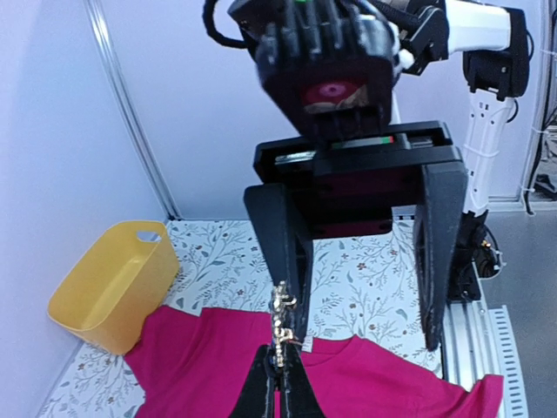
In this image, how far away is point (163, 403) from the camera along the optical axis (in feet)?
1.30

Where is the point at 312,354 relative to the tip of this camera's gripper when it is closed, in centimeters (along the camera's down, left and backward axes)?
(18.6, -5.7, -33.5)

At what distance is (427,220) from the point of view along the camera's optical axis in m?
0.11

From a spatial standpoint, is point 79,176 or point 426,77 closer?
point 426,77

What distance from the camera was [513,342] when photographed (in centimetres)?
34.1

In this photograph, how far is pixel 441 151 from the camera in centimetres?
11.6

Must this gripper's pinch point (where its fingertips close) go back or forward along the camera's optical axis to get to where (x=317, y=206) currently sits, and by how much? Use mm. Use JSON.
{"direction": "forward", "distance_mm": 73}

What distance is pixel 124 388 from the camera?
425 mm

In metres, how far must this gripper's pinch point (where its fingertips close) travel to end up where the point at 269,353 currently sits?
0.01

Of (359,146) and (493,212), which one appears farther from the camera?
(493,212)

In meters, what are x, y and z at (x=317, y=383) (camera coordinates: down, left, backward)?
(0.268, -0.062, -0.390)

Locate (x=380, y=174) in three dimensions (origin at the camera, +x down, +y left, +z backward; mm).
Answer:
(-14, -47, -126)

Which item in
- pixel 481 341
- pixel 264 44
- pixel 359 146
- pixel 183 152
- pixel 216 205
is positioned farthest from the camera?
pixel 216 205

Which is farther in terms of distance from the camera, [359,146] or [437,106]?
[437,106]

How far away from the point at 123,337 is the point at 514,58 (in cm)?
76.1

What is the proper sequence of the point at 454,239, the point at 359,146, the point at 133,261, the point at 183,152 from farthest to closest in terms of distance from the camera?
the point at 183,152 > the point at 133,261 > the point at 359,146 > the point at 454,239

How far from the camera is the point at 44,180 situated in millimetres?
500

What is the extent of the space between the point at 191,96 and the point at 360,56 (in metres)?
0.69

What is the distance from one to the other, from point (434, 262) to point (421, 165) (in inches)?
1.63

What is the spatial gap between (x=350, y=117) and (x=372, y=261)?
1.727 feet

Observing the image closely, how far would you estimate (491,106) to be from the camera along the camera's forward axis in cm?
32.0

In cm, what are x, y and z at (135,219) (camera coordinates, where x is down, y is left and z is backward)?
(3.9, 39.8, -77.5)

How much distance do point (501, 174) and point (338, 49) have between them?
0.75m

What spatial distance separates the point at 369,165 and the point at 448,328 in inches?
17.14

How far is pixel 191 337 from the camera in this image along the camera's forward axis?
1.638ft

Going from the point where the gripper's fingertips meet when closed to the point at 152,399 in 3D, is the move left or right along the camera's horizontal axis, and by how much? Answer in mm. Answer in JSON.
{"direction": "left", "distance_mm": 211}

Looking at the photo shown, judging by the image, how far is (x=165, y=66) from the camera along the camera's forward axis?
640 millimetres
